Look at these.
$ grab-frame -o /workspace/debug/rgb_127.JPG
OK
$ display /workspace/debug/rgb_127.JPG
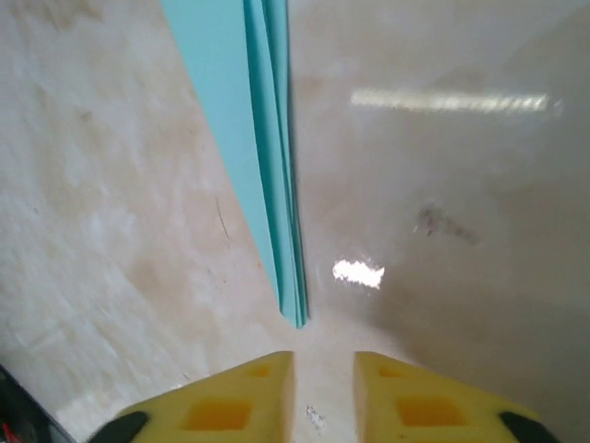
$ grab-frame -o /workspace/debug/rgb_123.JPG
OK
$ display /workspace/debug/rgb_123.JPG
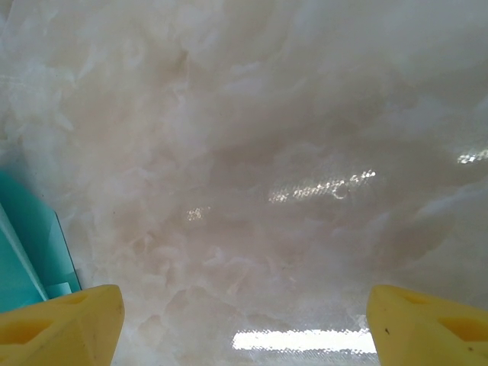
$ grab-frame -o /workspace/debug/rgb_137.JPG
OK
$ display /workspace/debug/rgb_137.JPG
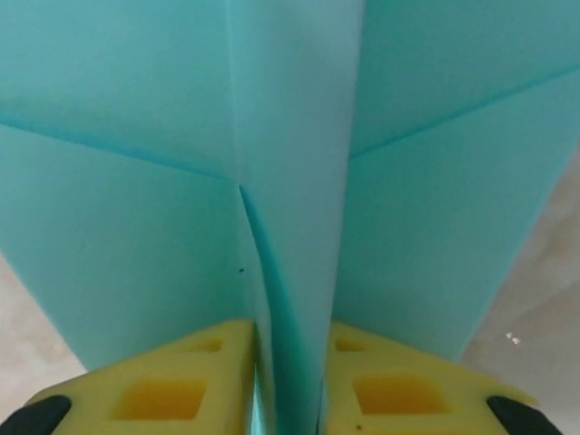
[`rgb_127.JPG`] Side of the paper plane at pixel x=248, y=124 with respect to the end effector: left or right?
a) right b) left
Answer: b
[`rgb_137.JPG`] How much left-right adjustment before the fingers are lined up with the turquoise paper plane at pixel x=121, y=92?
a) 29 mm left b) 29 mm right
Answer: a
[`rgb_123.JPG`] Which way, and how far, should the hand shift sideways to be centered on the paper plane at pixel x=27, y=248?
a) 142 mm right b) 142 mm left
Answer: b
